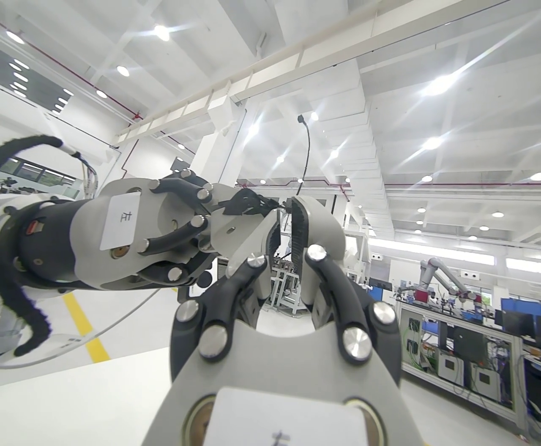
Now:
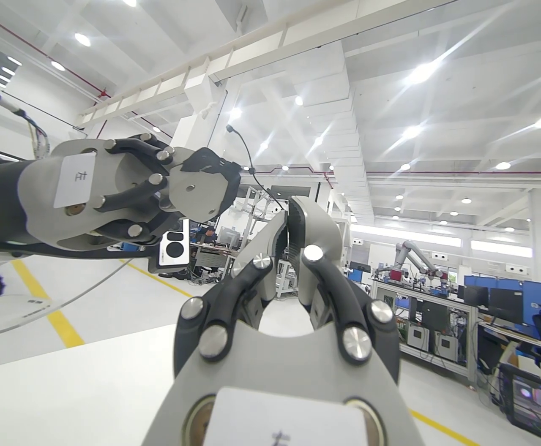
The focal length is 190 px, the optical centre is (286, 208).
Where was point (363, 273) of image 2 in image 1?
[384, 291]
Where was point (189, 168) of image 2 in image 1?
[231, 211]
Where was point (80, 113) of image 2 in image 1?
[116, 134]
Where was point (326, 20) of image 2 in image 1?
[342, 40]
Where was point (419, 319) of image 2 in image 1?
[451, 347]
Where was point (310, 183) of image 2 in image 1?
[326, 195]
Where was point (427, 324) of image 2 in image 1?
[460, 353]
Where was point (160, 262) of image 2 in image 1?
[190, 294]
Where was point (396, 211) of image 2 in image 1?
[418, 225]
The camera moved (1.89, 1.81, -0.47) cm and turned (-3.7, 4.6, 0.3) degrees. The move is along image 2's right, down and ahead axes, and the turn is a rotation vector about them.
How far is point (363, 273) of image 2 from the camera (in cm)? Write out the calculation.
Match in image 1: (384, 291)
Lens distortion: small
Without the rotation = (384, 291) rotated by (3.7, -4.6, -0.3) degrees = (364, 274)
Disparity in x = 364 - 363 = 1 px, too small to triangulate
Estimated depth ≈ 669.7 cm
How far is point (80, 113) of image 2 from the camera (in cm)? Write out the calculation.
Match in image 1: (116, 134)
Lens distortion: small
Without the rotation = (116, 134) rotated by (3.7, -4.6, -0.3) degrees = (80, 114)
Disparity in y = 114 - 113 = 1 px, too small to triangulate
Estimated depth ≈ 584.2 cm
